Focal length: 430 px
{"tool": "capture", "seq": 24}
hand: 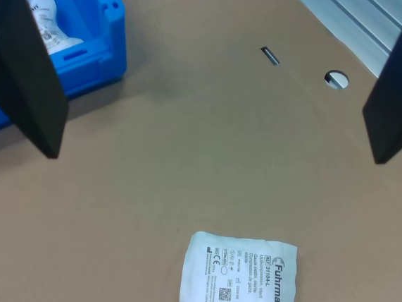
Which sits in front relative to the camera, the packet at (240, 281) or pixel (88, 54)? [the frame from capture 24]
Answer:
That would be the packet at (240, 281).
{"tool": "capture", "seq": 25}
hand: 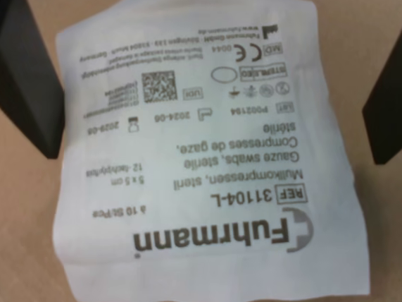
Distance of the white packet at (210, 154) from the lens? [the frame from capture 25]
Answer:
Roughly 0.099 metres.
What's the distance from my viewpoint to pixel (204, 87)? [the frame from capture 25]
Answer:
Roughly 0.105 metres from the viewpoint.
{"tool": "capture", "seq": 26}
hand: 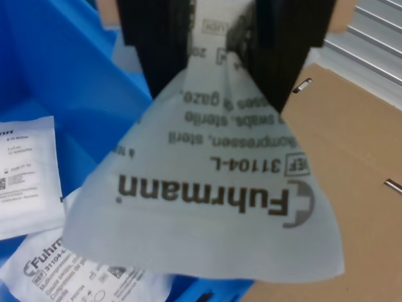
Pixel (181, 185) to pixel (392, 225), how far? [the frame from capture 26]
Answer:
The distance is about 0.268 metres.
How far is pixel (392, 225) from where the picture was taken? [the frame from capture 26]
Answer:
Maybe 0.317 metres.
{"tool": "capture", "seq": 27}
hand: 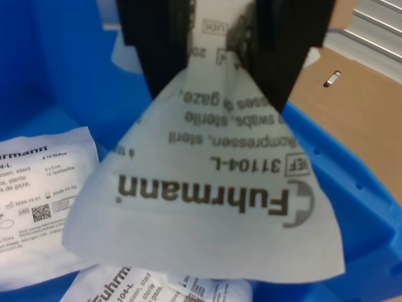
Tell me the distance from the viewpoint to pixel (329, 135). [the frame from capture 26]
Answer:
Roughly 0.371 metres from the viewpoint.
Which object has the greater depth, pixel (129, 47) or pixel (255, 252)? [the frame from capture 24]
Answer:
pixel (129, 47)
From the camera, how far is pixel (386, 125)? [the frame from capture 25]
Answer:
About 0.110 metres.
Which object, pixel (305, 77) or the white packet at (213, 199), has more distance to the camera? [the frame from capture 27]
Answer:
Pixel (305, 77), it's more distant.
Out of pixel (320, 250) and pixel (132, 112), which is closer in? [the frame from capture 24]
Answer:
Pixel (320, 250) sits closer.
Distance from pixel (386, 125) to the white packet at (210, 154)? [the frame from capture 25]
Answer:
Best guess: 0.046 metres.
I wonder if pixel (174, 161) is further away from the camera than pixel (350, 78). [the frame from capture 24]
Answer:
No.
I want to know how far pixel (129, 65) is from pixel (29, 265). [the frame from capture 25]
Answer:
Somewhere around 0.064 metres.
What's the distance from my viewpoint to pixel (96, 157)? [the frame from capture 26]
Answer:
It's 0.303 metres away.
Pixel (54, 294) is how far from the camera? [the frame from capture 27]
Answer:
That's 0.224 metres.
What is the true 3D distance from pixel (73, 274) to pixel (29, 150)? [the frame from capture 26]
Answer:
Just about 0.085 metres.
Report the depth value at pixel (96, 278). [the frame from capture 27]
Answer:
Looks like 0.210 metres.
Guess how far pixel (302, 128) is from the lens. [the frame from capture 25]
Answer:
Roughly 0.105 metres.
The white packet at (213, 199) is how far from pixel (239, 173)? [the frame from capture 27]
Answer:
Best guess: 0.008 metres.
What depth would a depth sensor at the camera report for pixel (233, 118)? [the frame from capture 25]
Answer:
Somewhere near 0.102 metres.
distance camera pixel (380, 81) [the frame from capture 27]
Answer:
Somewhere near 0.388 metres.
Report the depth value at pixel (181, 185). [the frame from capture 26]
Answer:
Around 0.095 metres.
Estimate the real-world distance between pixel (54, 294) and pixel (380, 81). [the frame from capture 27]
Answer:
Close to 0.315 metres.
